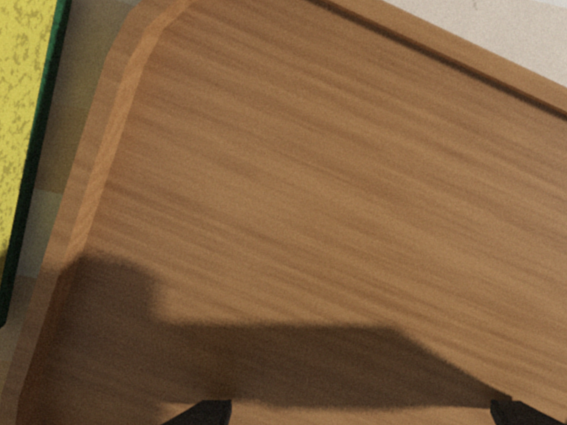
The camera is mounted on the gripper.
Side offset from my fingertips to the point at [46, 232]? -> Left 0.085m.
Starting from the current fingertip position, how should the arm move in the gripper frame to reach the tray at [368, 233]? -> Right 0.001m, up 0.051m, forward 0.001m.
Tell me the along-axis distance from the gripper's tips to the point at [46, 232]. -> 0.005m.
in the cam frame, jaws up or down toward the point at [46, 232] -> Up.
